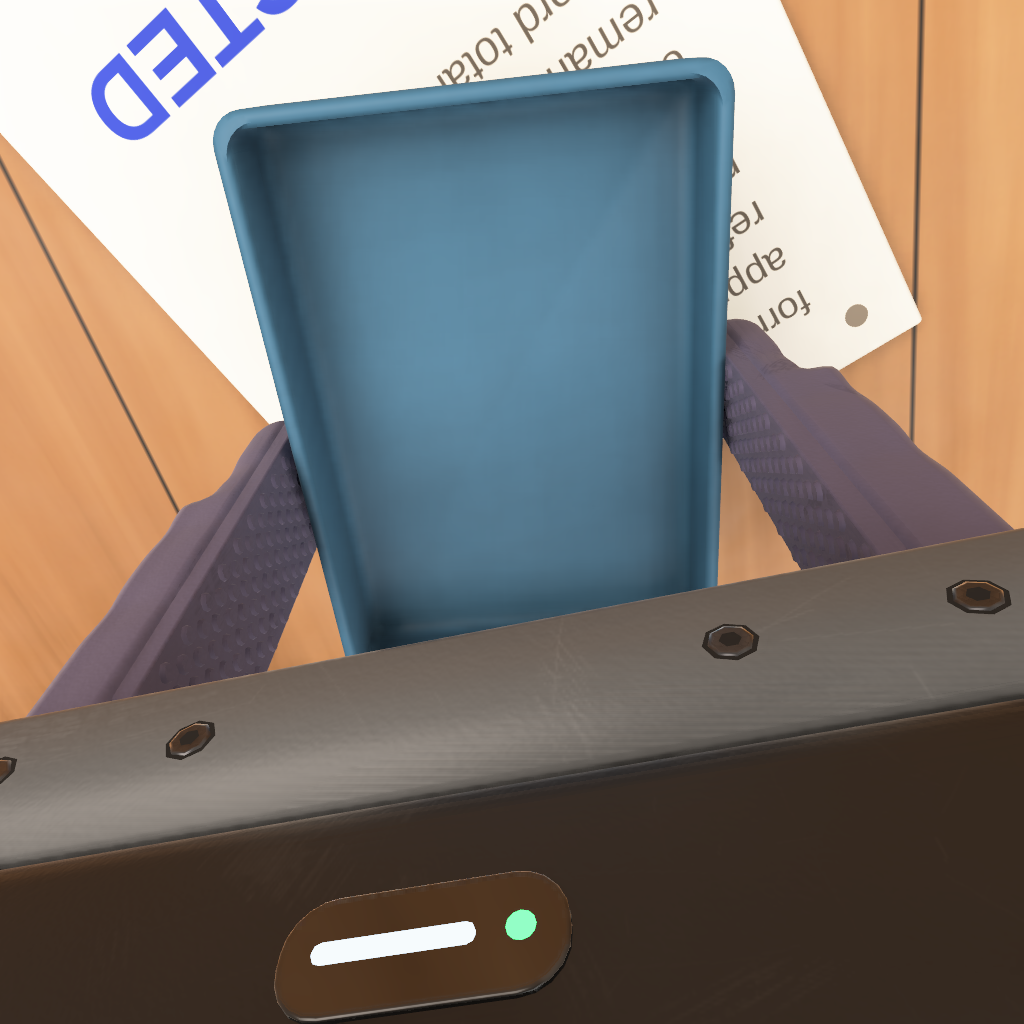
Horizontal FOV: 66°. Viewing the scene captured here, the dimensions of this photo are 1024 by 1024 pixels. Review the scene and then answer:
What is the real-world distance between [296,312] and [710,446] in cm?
9.2

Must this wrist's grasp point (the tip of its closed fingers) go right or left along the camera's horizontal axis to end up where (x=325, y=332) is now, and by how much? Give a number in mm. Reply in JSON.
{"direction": "left", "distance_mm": 40}

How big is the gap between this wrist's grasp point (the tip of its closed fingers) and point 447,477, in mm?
20

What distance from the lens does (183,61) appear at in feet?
0.645

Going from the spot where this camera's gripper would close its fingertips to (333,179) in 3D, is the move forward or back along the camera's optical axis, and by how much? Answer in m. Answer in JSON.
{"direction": "back", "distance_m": 0.029}

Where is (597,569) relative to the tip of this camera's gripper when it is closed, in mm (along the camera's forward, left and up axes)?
(17, -23, -36)

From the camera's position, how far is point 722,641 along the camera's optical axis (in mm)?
68

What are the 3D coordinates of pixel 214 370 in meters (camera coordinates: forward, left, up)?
(0.240, 0.091, 0.043)

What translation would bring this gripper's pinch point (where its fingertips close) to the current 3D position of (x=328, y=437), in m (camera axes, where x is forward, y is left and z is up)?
(-0.003, 0.041, -0.004)

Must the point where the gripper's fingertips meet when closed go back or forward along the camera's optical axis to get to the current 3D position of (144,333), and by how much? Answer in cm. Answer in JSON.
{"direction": "forward", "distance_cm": 4.9}

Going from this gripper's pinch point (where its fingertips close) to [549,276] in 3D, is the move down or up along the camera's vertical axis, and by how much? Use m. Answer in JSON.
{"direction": "up", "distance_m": 0.028}

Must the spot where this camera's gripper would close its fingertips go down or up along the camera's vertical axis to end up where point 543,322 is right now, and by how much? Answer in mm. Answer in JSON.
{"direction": "up", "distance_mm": 19}

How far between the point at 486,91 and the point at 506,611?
0.404 ft

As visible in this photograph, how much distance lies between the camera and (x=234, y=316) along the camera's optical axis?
0.228 metres

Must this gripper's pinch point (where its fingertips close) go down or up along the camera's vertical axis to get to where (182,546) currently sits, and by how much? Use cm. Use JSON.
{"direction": "down", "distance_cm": 2.7}

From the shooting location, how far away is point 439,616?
20.9cm

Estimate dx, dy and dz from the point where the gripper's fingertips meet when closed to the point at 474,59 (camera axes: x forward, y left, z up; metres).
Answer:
(0.012, 0.008, 0.092)

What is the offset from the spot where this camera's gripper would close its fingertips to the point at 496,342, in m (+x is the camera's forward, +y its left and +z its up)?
(-0.012, 0.003, 0.016)

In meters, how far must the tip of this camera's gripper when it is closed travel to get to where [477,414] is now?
0.008

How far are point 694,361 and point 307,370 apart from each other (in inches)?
3.32
